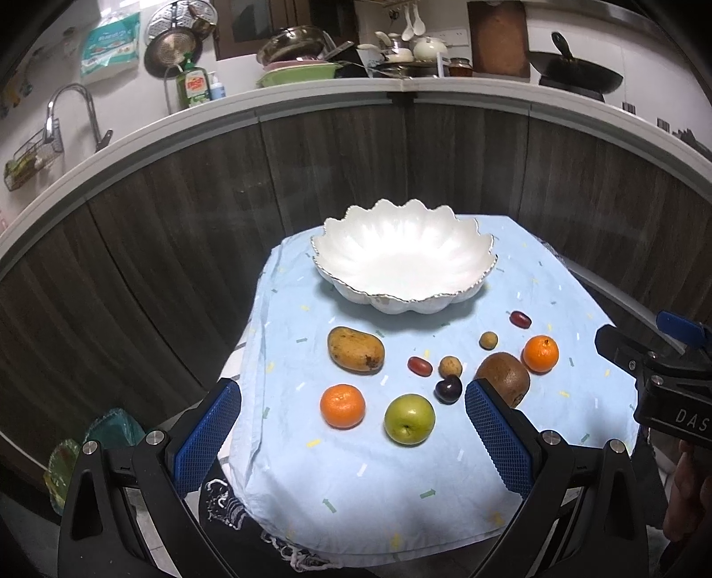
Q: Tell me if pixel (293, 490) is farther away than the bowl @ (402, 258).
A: Nope.
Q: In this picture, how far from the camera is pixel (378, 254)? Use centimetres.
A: 48.4cm.
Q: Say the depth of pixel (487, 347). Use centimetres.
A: 30.6cm.
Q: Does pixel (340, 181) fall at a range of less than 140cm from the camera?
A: Yep.
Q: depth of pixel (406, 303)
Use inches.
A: 12.2in.
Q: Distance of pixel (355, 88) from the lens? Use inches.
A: 20.4in.
